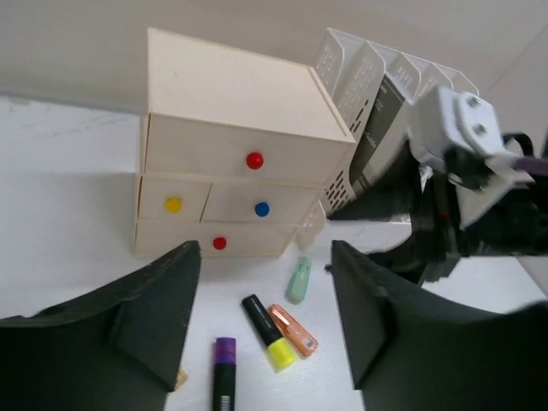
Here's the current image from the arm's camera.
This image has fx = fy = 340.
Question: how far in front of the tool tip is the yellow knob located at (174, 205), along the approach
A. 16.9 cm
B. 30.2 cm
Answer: A

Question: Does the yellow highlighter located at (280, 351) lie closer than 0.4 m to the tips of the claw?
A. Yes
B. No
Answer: A

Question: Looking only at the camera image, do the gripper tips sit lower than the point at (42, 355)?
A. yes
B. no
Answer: B

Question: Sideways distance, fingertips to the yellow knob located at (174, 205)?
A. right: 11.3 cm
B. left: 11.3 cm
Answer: B

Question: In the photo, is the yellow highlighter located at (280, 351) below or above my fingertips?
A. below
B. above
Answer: A

